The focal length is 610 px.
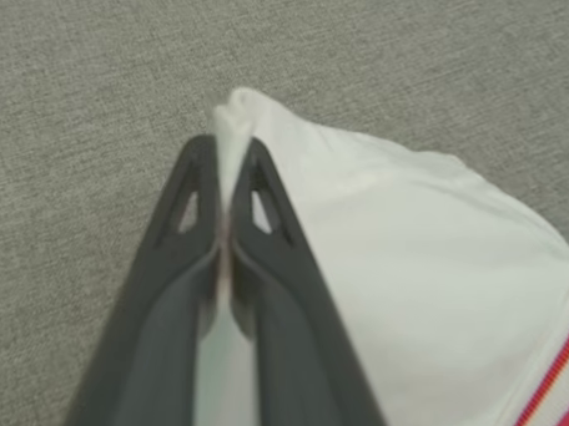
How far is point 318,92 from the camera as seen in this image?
194mm

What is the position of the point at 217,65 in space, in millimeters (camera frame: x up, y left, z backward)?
(48, 21, -192)

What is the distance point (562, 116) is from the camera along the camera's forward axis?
20.9 cm

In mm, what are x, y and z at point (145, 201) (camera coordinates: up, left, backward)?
(3, 39, -170)

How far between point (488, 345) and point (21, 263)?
119mm

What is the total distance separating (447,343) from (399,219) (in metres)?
0.031

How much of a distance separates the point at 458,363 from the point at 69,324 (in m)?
0.096

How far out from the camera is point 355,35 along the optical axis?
207 mm

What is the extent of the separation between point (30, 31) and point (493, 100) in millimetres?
154

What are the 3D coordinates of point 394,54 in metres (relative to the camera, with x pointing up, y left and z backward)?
(0.054, -0.037, -0.206)

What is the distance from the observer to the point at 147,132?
178mm

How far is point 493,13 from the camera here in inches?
8.76

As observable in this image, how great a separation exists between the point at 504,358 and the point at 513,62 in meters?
0.105

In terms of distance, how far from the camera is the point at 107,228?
6.48 inches

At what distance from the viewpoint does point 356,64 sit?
20.2 cm

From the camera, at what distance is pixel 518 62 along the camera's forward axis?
0.215 metres

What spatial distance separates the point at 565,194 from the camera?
198mm

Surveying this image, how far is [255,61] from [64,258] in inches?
3.41
